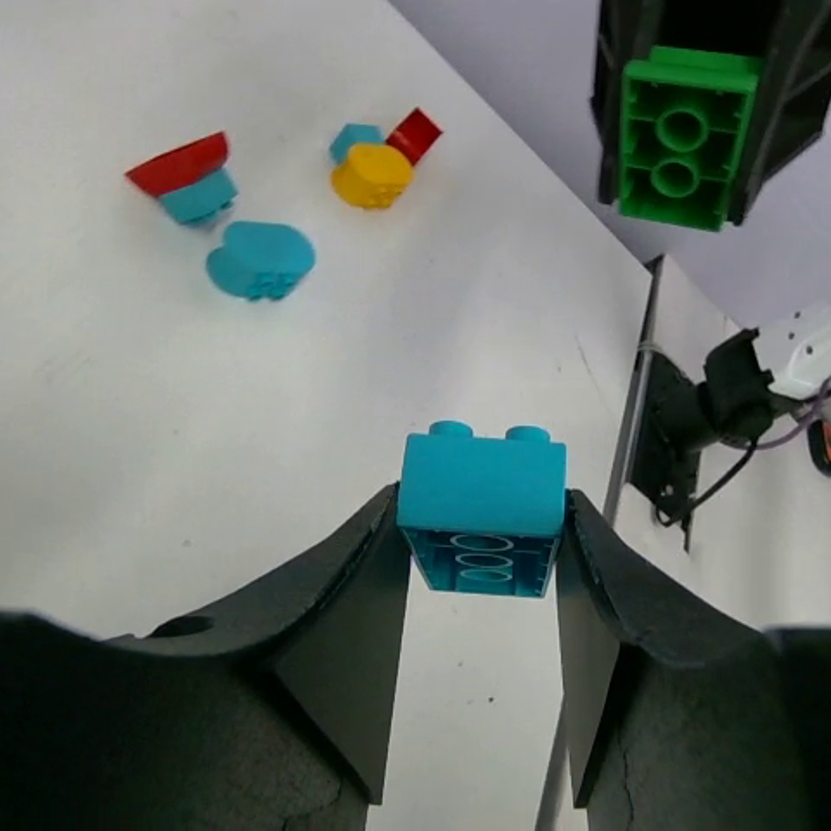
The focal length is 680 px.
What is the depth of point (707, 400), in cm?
67.0
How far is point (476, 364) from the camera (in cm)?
57.4
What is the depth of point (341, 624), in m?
0.09
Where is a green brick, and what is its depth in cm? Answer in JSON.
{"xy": [688, 99], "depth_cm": 18.0}
